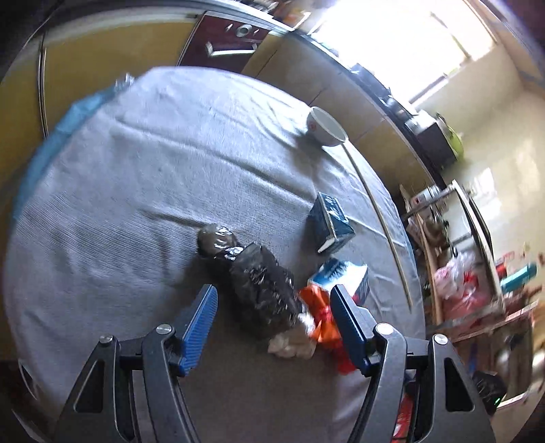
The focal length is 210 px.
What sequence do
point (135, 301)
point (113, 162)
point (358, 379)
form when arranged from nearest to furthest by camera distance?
point (135, 301), point (113, 162), point (358, 379)

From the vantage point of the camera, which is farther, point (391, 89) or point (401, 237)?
point (391, 89)

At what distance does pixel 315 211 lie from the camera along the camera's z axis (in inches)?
11.90

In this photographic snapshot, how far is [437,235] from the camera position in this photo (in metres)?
0.817

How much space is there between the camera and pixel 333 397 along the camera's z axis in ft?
0.678

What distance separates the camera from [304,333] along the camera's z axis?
182mm

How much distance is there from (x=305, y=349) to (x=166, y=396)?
17.3 centimetres

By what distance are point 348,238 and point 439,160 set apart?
5.864ft

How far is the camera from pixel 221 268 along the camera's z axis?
16.9cm

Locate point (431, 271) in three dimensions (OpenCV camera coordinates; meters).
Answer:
(0.690, 0.160, 0.706)

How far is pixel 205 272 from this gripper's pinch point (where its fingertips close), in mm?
93

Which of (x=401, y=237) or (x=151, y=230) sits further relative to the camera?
(x=401, y=237)

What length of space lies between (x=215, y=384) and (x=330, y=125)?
556 mm

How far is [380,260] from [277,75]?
4.415 feet

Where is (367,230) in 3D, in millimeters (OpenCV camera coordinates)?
(206, -7, 418)

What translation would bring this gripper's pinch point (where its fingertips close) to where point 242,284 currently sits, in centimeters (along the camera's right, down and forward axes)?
(-2.2, 0.3, 2.3)

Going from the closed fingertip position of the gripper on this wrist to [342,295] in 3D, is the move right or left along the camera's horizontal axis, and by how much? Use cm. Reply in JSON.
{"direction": "right", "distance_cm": 3.7}

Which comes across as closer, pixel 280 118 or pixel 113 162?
pixel 113 162

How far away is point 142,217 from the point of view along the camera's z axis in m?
0.180

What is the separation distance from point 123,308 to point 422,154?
1862mm

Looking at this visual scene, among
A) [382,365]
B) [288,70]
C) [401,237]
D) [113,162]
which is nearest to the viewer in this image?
[382,365]

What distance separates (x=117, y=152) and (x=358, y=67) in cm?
159.1

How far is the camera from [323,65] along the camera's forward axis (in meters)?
0.994

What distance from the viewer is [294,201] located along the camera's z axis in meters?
0.319

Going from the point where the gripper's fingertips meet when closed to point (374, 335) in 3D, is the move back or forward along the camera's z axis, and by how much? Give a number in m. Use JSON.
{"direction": "back", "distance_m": 0.058}

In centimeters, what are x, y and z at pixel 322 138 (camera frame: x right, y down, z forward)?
(11.4, -21.8, 43.5)

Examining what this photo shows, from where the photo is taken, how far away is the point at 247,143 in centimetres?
31.7
